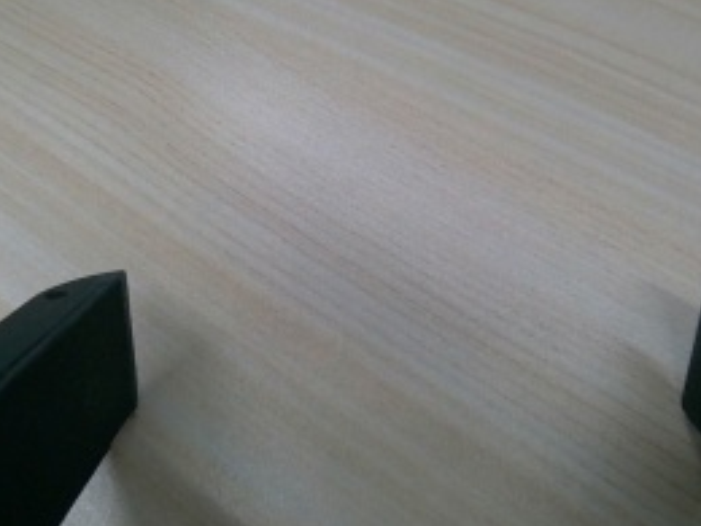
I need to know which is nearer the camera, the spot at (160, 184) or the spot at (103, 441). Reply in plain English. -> The spot at (103, 441) is the nearer one.
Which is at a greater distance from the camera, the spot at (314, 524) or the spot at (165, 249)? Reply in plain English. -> It's the spot at (165, 249).
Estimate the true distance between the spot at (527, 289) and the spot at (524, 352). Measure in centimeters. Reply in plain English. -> I'd say 1.2 cm.
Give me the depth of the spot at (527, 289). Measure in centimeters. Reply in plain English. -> 10.8 cm or so.
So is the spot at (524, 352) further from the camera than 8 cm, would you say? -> yes
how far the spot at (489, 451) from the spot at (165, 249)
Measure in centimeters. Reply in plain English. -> That's roughly 6.8 cm.
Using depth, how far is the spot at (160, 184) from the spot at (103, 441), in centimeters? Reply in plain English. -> 5.6 cm
